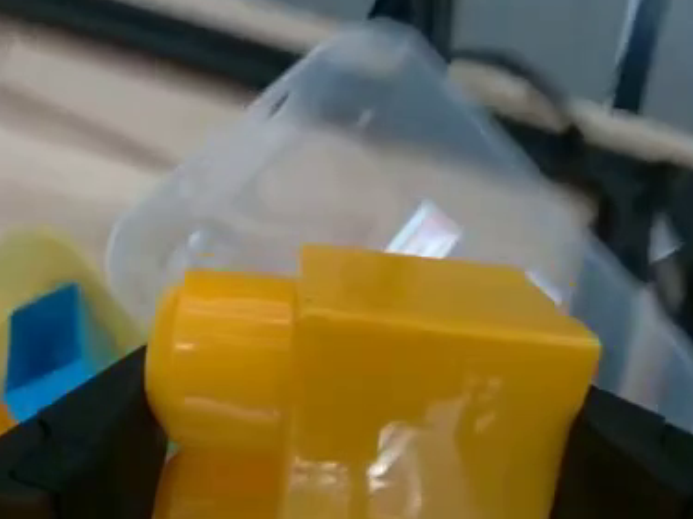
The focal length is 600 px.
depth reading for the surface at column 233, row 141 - 28.7 centimeters
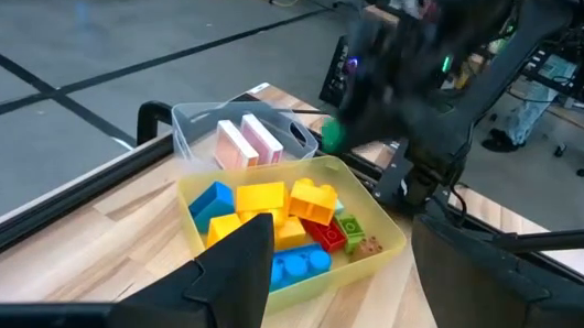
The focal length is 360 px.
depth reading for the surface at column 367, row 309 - 44.3 centimeters
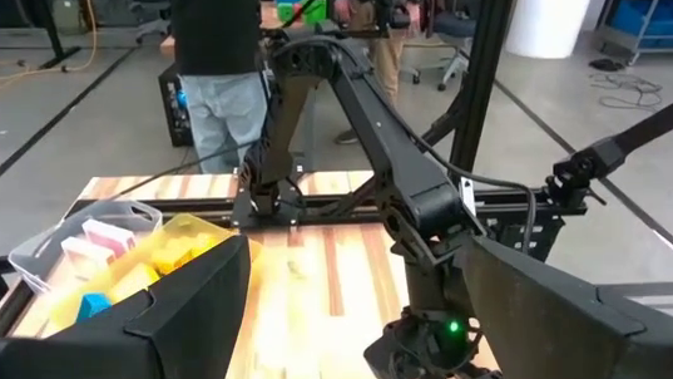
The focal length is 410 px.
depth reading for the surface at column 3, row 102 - 325.0 centimeters
